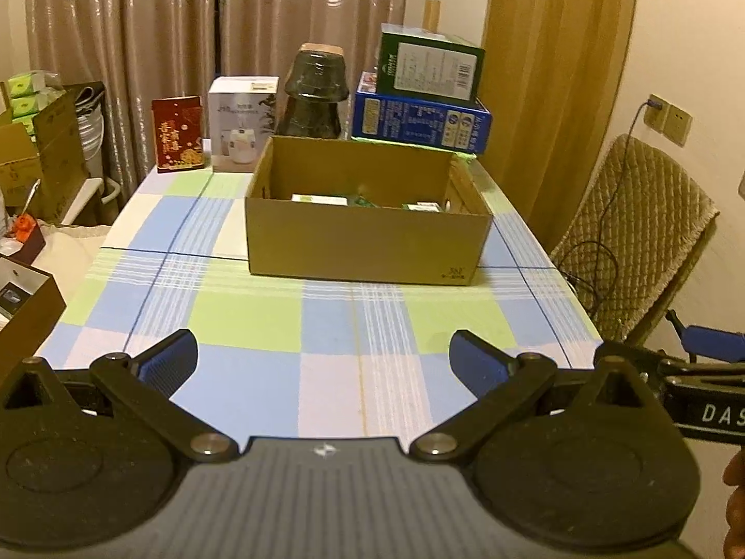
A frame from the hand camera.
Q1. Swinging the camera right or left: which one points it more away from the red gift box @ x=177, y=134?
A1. Right.

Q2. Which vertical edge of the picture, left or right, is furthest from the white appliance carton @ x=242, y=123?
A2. Right.

